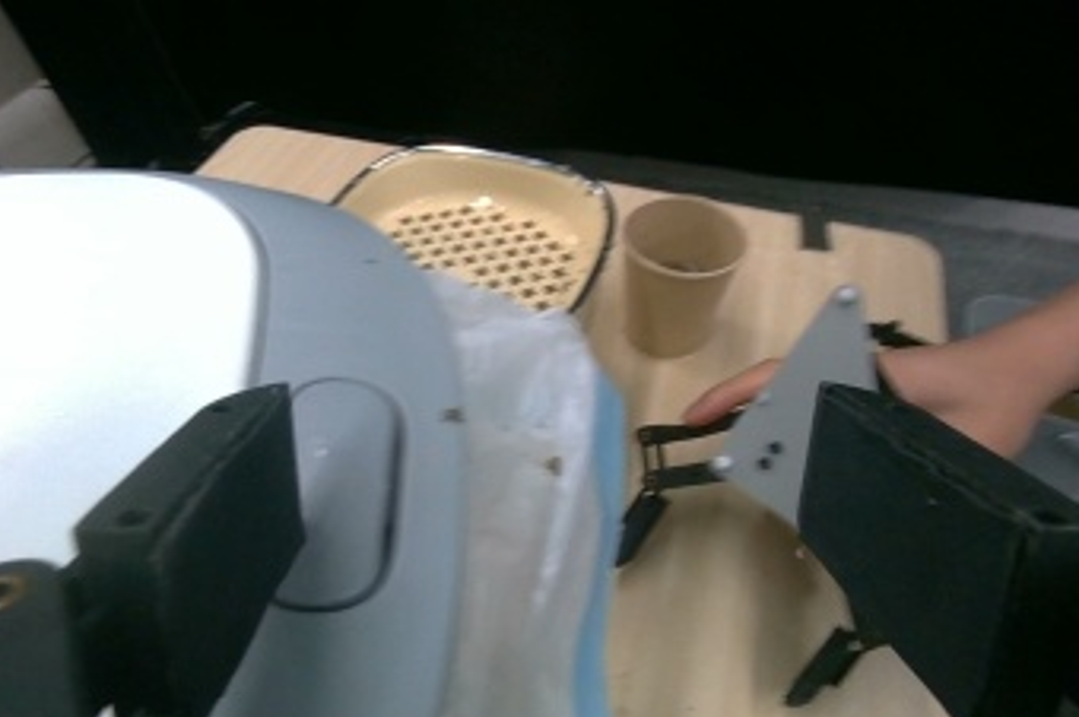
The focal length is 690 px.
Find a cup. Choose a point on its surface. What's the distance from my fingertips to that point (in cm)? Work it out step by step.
Where the fingertips would meet: pixel (541, 426), depth: about 11.4 cm
Cup: pixel (687, 239), depth: about 43.7 cm
Forward = object depth - fingertip depth = 43.7 - 11.4 = 32.3 cm
Right of the fingertips: about 12.0 cm
Down from the fingertips: about -9.8 cm
Total distance = sqrt(forward^2 + right^2 + down^2) = sqrt(32.3^2 + 12.0^2 + (-9.8)^2) = 35.8 cm
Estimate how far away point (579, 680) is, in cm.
16.3
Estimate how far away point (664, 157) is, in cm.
156.0
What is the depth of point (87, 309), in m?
0.142
